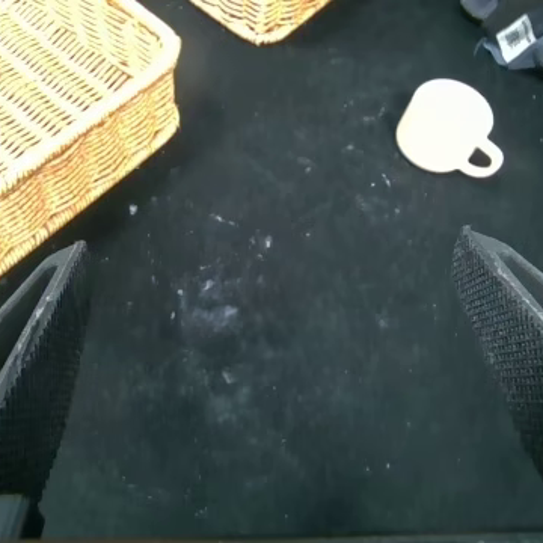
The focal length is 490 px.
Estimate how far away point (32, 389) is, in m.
0.081
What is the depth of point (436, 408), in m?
0.278
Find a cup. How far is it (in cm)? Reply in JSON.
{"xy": [442, 124], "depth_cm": 32.7}
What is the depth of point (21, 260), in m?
0.298
